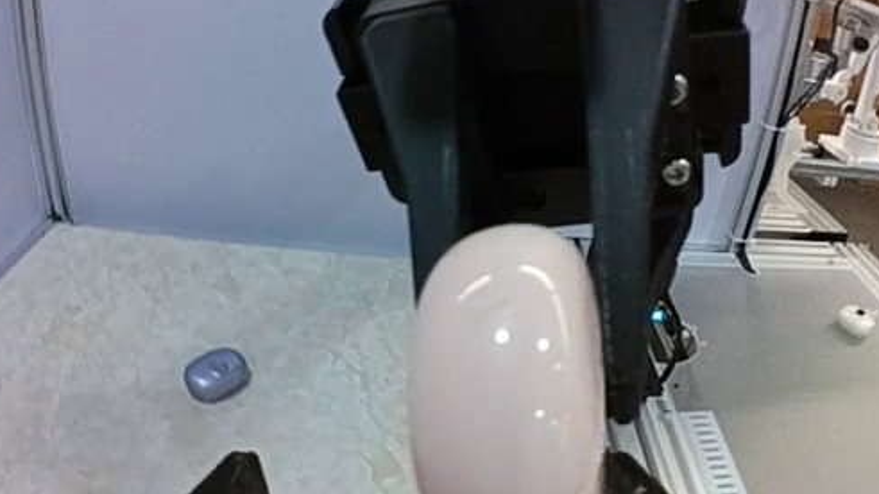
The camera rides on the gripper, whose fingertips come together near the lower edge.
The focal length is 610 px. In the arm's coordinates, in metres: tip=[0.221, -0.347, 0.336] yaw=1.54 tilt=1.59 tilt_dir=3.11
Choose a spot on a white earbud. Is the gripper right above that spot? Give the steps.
White earbud: pixel (505, 385)
Where the gripper would land: (428, 488)
Error right in the picture ≈ 0.007 m
Error up in the picture ≈ -0.009 m, ignoring height (the point only appears above the landing spot because of the viewpoint)
Picture right, in the arm's axes = (cos(yaw), sin(yaw)) = (cos(1.54), sin(1.54)) = (0.031, 1.000)
Picture up, in the arm's axes = (-sin(yaw), cos(yaw)) = (-1.000, 0.031)
Move = error right · picture right + error up · picture up = 0.007 · (0.031, 1.000) + (-0.009) · (-1.000, 0.031) = (0.009, 0.007) m
New position = tip + move = (0.221, -0.347) + (0.009, 0.007) = (0.230, -0.340) m
Distance to move = √(0.009² + 0.007²) = 0.011 m
Lined up (within 0.02 m)? 0.011 < 0.02, so yes
